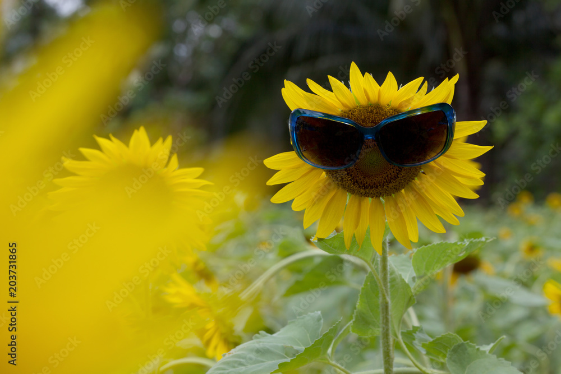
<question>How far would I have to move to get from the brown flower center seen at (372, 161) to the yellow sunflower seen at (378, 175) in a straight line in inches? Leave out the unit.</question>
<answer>0.7</answer>
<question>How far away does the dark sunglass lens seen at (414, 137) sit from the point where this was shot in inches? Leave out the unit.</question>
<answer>18.5</answer>
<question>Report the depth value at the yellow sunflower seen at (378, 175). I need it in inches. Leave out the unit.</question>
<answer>20.0</answer>
